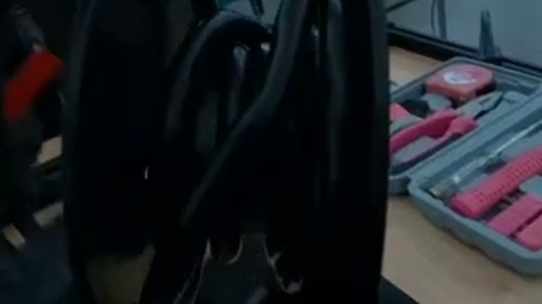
I'd like to know the distance between the spot at (424, 205) and the spot at (438, 270).
(a) 0.03 metres
(b) 0.22 metres
(c) 0.05 metres
(d) 0.11 metres
(c) 0.05 metres
Which has the lower depth value, the spot at (505, 122) or the spot at (438, 270)?
(a) the spot at (505, 122)
(b) the spot at (438, 270)
(b) the spot at (438, 270)
how about the spot at (367, 30), is it farther than 0.1 metres from the camera
(a) Yes
(b) No
(b) No
what is distance of the spot at (534, 247) to the camera
(a) 0.15 metres
(b) 0.22 metres
(c) 0.10 metres
(d) 0.32 metres
(d) 0.32 metres
How far is the spot at (341, 127) from me, looking through this camera?
(a) 0.08 metres
(b) 0.04 metres
(a) 0.08 metres
What's the z-distance of the spot at (203, 147) from the camera?
(a) 0.17 metres
(b) 0.09 metres
(c) 0.05 metres
(b) 0.09 metres
Checking: how far is the spot at (424, 205) from my camera right now?
(a) 0.09 metres
(b) 0.38 metres
(c) 0.81 metres
(d) 0.18 metres
(b) 0.38 metres
